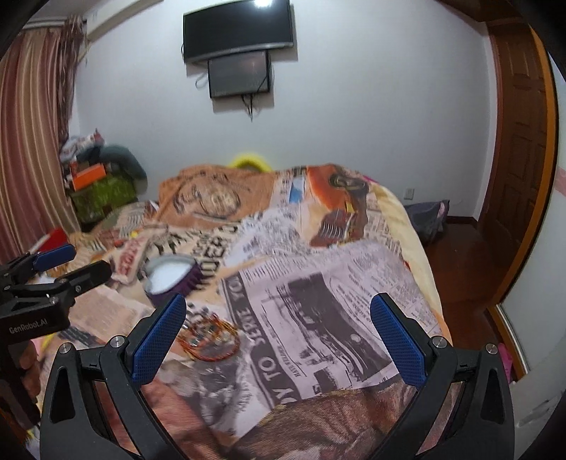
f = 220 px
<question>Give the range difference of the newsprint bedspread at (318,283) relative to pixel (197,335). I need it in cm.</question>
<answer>9.2 centimetres.</answer>
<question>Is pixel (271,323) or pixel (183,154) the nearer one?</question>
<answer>Pixel (271,323).</answer>
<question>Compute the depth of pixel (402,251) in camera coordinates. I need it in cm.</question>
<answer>43.3 centimetres.</answer>
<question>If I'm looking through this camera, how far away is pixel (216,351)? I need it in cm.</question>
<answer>19.5 centimetres.</answer>
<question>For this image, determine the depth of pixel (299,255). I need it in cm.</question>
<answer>36.1 centimetres.</answer>
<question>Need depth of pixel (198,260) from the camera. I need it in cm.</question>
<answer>38.4 centimetres.</answer>
